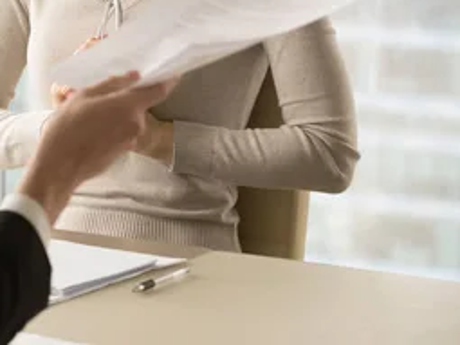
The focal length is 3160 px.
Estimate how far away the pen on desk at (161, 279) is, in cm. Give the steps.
Edge pixels: (133, 291), (190, 269)
Actual span ~ 6.1 cm
Span in pixels = sqrt((190 - 133)**2 + (291 - 269)**2) = 61 px
Depth = focal length * actual span / span in pixels = 3160 * 6.1 / 61 = 316.0 cm
